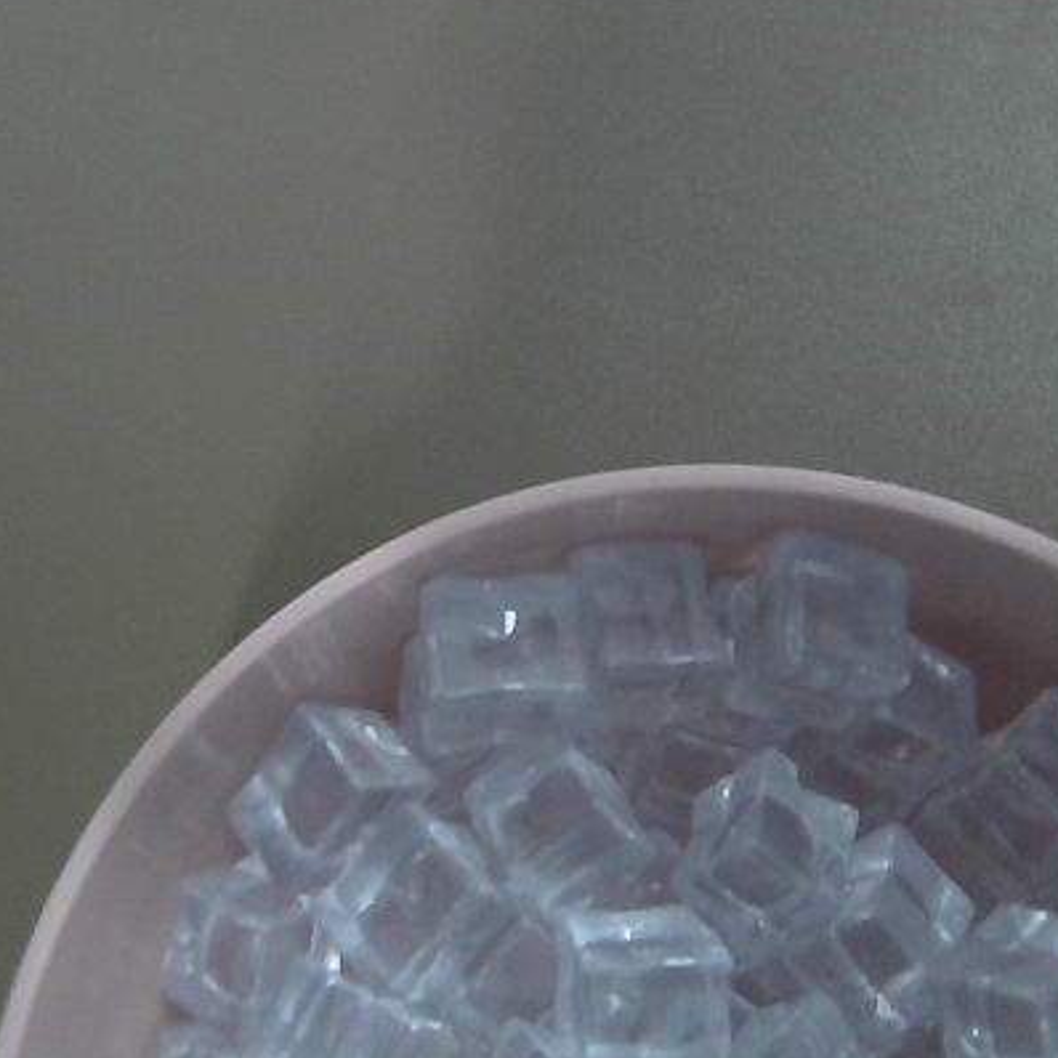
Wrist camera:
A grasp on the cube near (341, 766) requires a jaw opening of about 19mm.
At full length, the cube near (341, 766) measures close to 30mm.
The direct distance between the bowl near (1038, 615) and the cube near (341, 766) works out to 108mm.
